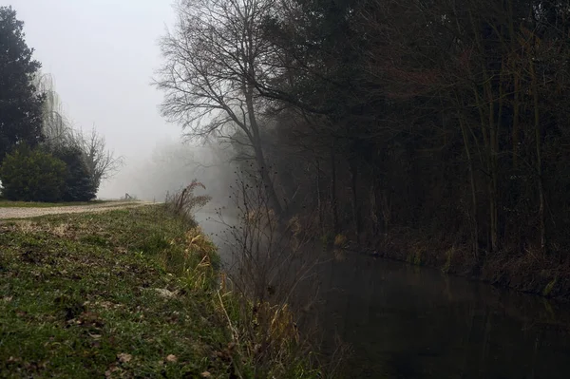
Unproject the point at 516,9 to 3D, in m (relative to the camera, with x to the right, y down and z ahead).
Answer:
(5.48, -4.27, 13.27)

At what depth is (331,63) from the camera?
63.2 feet

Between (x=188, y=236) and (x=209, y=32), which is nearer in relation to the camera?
(x=188, y=236)

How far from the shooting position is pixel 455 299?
474 inches

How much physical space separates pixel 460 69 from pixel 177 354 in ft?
36.8

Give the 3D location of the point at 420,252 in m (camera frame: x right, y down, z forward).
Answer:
(4.15, 1.92, 17.20)

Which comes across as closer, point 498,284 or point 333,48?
point 498,284

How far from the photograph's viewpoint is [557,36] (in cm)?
1167

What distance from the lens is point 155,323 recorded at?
5.39 meters

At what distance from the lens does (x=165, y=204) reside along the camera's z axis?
22.3 meters

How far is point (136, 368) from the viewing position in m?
4.25

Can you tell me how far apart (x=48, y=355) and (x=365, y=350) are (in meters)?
5.09

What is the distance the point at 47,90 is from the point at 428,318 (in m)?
38.0

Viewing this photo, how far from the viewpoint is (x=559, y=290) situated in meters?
11.9

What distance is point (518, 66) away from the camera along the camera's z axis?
1241 cm

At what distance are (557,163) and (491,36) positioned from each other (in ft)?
12.7

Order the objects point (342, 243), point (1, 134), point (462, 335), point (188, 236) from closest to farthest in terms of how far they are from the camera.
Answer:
point (462, 335)
point (188, 236)
point (342, 243)
point (1, 134)

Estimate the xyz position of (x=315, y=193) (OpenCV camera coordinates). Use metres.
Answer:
(1.48, 0.18, 26.88)

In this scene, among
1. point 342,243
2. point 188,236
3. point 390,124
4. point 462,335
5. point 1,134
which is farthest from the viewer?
point 1,134

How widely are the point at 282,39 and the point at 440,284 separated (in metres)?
10.6

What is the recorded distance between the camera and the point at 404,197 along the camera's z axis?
2019cm

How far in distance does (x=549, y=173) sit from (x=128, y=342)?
11167 mm
